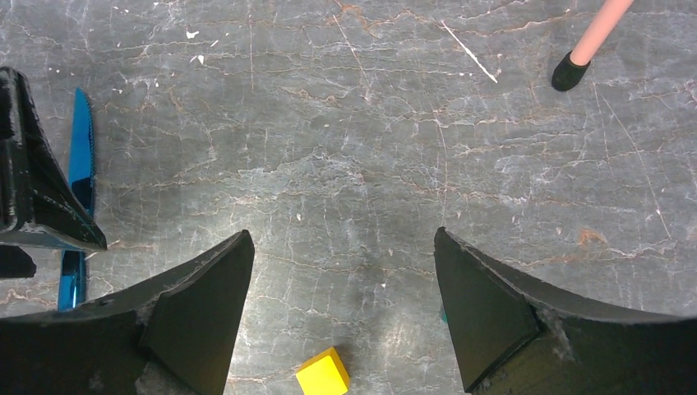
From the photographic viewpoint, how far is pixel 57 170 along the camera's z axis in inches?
8.79

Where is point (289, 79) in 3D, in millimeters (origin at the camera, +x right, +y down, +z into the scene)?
(-46, -97, 288)

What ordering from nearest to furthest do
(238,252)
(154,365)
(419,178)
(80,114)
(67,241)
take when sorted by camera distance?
(154,365)
(238,252)
(67,241)
(419,178)
(80,114)

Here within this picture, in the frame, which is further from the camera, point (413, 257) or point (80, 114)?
point (80, 114)

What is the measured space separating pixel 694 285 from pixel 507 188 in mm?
140

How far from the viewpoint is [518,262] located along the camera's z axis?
0.833 ft

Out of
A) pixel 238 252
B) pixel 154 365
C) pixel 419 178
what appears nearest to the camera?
pixel 154 365

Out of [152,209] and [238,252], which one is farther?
[152,209]

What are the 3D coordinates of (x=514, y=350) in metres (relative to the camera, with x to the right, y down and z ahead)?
(0.038, 0.034, 0.079)

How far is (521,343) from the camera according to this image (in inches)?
3.01

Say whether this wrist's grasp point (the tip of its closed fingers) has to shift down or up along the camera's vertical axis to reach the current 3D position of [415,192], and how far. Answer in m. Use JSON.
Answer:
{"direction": "up", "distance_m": 0.022}

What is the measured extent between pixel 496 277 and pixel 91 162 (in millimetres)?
312

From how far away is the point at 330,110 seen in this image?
281mm

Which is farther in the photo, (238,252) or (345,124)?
(345,124)

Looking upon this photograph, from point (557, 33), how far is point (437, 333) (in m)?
0.253

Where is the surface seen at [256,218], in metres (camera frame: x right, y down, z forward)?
(-0.069, 0.015, 0.269)

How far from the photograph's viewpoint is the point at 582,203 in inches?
10.20

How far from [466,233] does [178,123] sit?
24.1 centimetres

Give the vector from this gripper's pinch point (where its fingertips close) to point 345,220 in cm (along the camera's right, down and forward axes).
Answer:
(0.1, 0.0, 11.6)

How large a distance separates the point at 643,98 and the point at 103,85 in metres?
0.433

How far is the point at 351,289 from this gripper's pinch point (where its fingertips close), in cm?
11.8

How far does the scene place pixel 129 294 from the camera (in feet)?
0.273

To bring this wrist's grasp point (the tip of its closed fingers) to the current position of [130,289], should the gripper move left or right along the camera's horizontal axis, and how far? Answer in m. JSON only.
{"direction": "left", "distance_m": 0.053}

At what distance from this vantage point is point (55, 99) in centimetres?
29.6

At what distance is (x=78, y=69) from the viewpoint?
0.300 metres

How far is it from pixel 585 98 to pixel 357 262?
21.6cm

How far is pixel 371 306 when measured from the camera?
0.833ft
